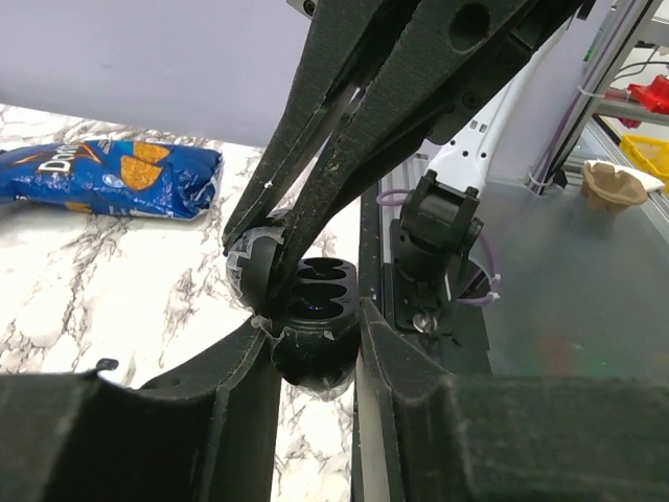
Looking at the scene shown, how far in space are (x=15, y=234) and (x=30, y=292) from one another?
10.2 cm

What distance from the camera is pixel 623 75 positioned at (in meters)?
1.201

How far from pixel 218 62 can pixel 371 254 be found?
0.402 m

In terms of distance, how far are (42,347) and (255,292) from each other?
40.5 cm

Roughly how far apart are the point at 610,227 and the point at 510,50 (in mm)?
740

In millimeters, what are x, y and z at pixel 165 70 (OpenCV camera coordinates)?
(-285, -308, 674)

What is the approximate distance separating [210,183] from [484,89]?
50.6 centimetres

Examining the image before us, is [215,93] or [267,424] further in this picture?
[215,93]

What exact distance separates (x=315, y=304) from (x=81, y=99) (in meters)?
0.803

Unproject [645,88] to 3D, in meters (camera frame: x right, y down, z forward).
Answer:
(0.884, -0.480, 1.161)

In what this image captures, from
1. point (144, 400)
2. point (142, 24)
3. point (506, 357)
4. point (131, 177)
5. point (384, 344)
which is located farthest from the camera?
point (142, 24)

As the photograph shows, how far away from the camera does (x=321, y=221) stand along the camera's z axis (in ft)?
0.359

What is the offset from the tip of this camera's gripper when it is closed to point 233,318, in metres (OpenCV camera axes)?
(-0.110, 0.051, 0.309)

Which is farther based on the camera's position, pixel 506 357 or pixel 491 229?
pixel 491 229

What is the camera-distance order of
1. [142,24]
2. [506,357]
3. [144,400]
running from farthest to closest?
[142,24], [506,357], [144,400]

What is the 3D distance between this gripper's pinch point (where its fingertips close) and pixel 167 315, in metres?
0.352

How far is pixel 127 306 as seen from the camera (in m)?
0.446

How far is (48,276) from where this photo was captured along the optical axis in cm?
45.7

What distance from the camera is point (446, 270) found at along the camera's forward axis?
526mm

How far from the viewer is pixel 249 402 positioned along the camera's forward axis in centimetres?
8.2

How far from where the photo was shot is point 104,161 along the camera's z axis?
1.825ft

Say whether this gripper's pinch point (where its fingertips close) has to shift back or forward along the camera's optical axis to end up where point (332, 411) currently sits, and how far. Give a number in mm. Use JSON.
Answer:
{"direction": "forward", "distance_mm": 252}

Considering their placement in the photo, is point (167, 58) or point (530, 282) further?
point (167, 58)

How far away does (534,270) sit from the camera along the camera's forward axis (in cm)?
59.9

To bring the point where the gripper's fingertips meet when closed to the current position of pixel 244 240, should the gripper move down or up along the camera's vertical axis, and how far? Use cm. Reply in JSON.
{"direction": "up", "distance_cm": 2.3}

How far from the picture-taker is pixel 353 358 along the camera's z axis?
0.112 m

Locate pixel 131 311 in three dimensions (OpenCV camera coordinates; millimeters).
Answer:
(-225, 60, 444)
